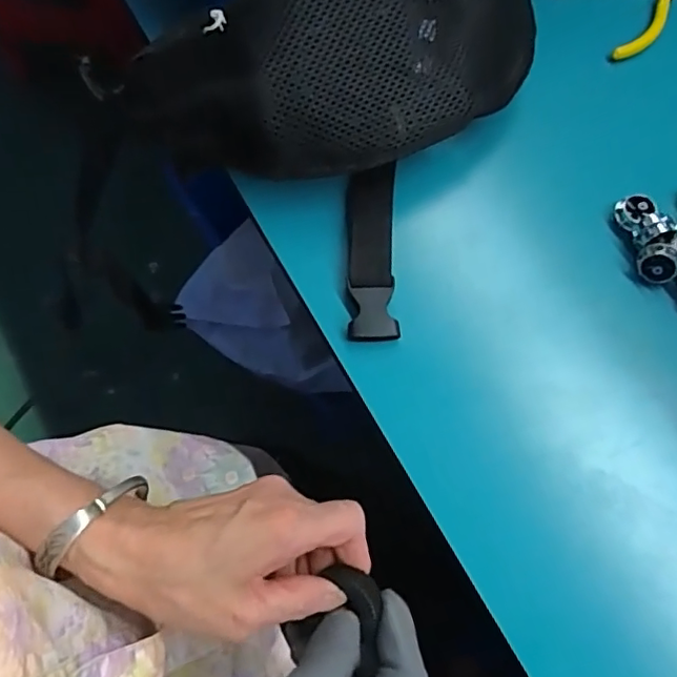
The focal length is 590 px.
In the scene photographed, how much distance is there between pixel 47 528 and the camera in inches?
10.52

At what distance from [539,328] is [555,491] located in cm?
9.9

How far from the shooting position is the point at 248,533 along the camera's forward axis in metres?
0.273

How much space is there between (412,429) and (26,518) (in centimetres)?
20.2

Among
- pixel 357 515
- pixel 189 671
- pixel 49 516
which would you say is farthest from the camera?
pixel 189 671

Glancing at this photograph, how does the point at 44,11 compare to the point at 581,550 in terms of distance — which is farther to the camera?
the point at 44,11

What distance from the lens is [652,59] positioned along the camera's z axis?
42.0cm

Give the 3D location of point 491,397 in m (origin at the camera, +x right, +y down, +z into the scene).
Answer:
(0.091, 0.035, 0.349)

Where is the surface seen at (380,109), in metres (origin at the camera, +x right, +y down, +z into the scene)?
(0.024, -0.131, 0.339)

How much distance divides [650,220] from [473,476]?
0.623 ft

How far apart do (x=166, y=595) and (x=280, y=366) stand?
21.04 inches

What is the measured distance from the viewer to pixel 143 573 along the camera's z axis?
26.4cm

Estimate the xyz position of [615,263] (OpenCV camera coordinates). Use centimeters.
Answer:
(17.8, -4.8, 37.7)

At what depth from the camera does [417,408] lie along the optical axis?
13.85 inches

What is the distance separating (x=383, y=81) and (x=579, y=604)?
30.8 centimetres

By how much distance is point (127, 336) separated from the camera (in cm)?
111.8

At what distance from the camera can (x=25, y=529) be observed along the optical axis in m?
0.265

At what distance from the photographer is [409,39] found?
34.4 cm

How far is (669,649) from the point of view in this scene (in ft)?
0.987

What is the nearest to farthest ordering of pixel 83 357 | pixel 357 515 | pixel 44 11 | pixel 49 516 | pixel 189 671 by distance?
1. pixel 49 516
2. pixel 357 515
3. pixel 189 671
4. pixel 83 357
5. pixel 44 11

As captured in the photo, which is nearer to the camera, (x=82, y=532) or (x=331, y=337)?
(x=82, y=532)

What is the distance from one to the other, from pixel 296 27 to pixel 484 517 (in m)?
0.287

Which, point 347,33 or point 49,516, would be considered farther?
point 347,33
